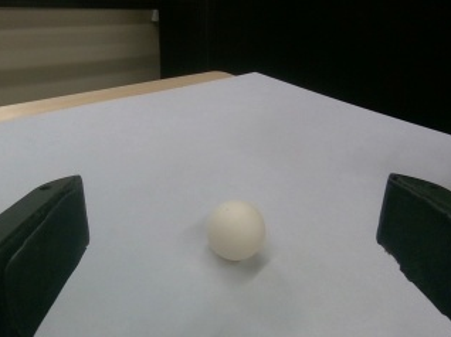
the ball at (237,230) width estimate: 38 millimetres
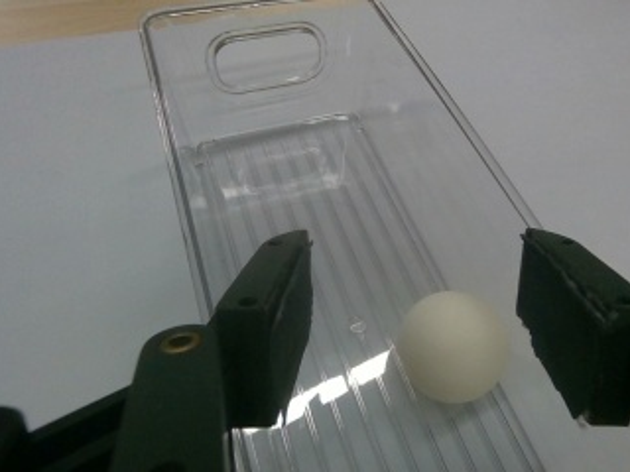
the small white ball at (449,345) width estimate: 38 millimetres
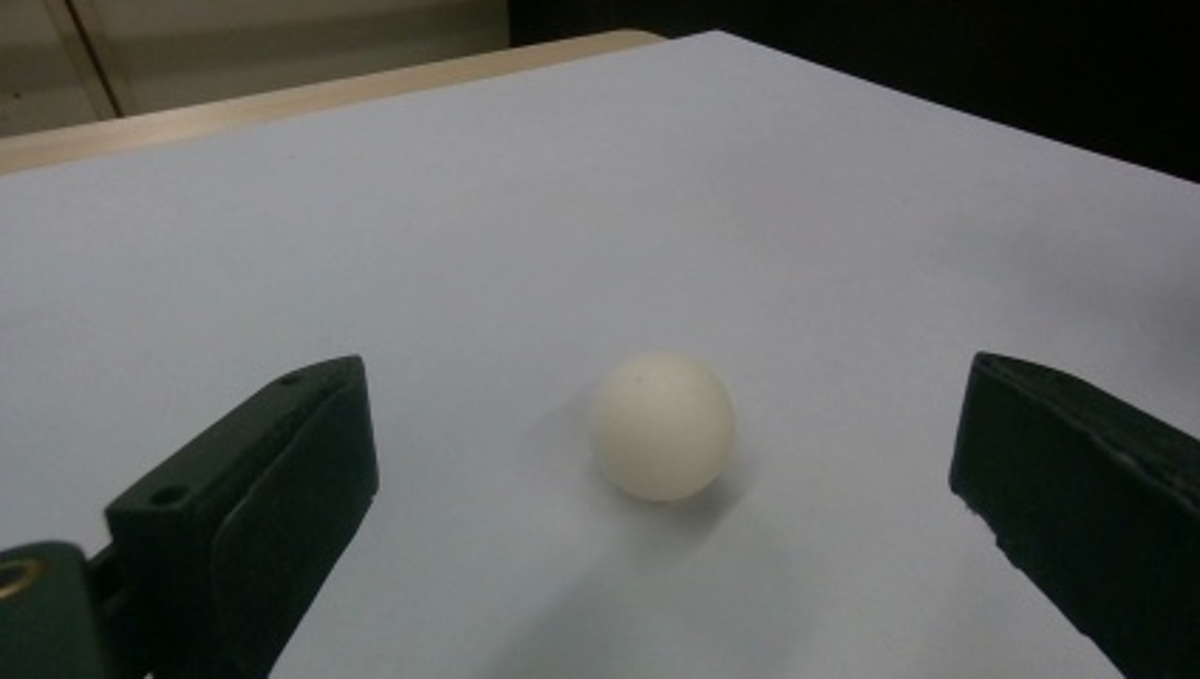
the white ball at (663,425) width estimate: 39 millimetres
